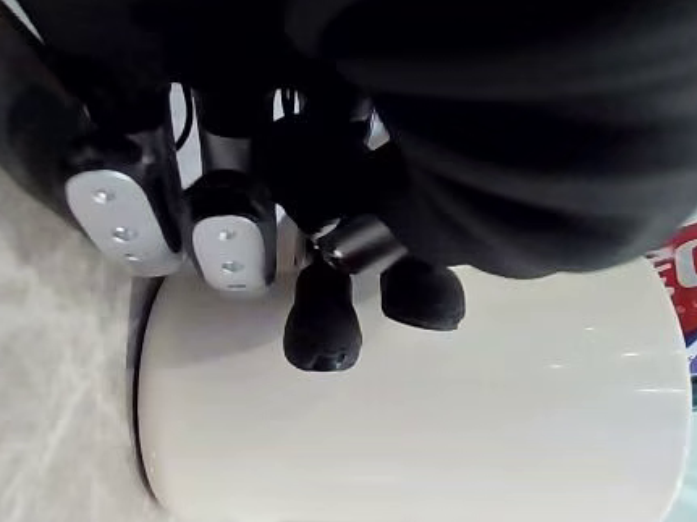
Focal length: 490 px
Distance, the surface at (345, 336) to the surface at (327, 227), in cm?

2.7 centimetres

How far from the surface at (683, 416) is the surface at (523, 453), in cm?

4.6 centimetres

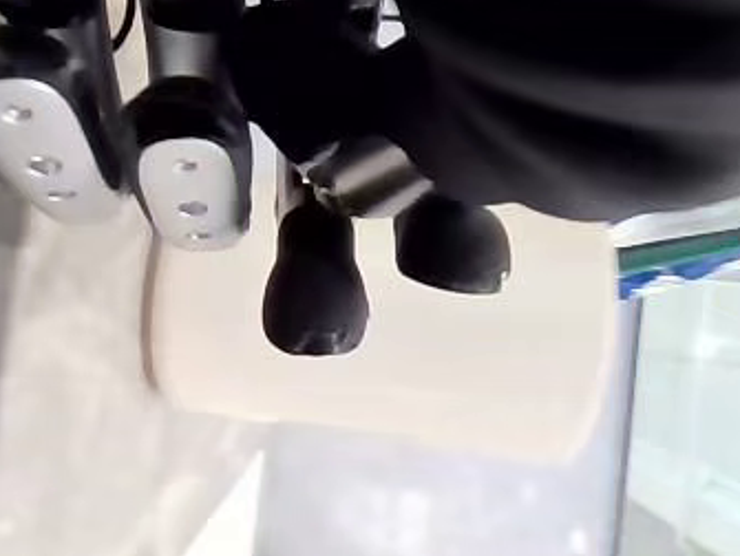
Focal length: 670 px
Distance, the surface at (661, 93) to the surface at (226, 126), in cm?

5.6 centimetres

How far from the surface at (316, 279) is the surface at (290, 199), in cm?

1.9 centimetres

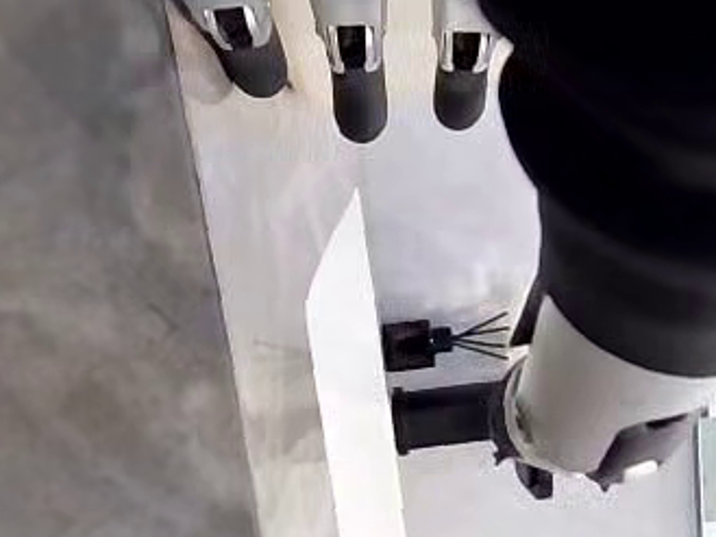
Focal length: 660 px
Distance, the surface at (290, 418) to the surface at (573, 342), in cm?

7.1 centimetres

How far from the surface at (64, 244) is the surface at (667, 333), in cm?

9.3 centimetres

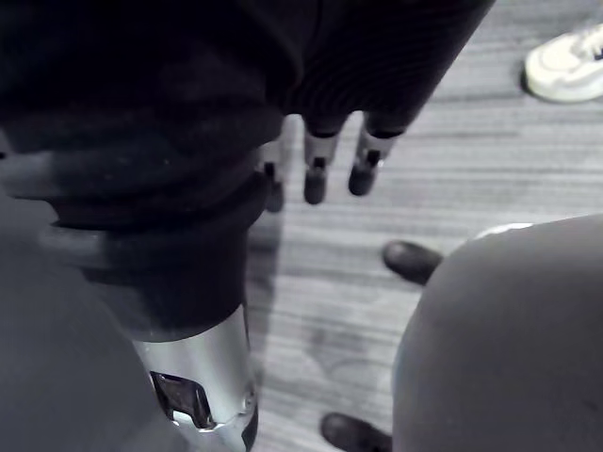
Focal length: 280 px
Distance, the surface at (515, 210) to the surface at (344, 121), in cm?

52.8 centimetres

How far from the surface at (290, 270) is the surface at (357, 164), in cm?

46.8 centimetres

